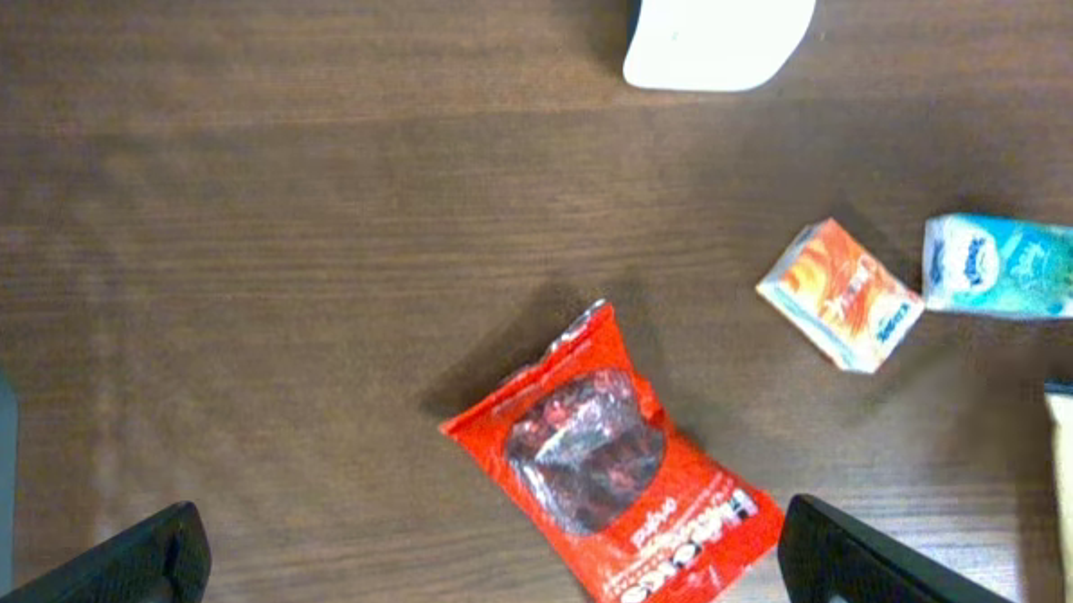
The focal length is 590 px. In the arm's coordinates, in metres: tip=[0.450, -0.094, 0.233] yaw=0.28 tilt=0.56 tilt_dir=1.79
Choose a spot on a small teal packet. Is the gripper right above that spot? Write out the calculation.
Small teal packet: at (998, 260)
Where the gripper would land: (480, 430)
Offset right in the image ~ 0.294 m
Offset up in the image ~ 0.099 m
Image right, in the arm's axes = (cos(yaw), sin(yaw)) = (cos(0.28), sin(0.28)) = (0.961, 0.276)
Image up, in the arm's axes = (-sin(yaw), cos(yaw)) = (-0.276, 0.961)
Move = offset right * image right + offset up * image up = 0.294 * (0.961, 0.276) + 0.099 * (-0.276, 0.961) = (0.255, 0.176) m
New position = tip + move = (0.450, -0.094) + (0.255, 0.176) = (0.705, 0.082) m
Distance to move = sqrt(0.255**2 + 0.176**2) = 0.310 m
Lined up (within 0.02 m)? 0.310 >= 0.02, so no
